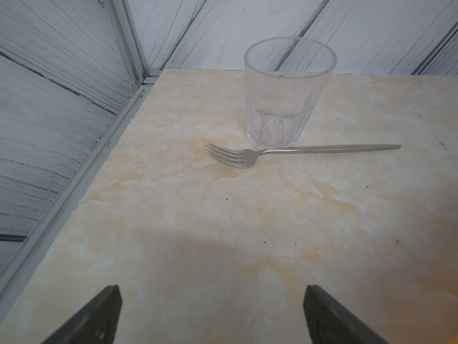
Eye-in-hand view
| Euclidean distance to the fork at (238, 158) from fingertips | 152 millimetres |
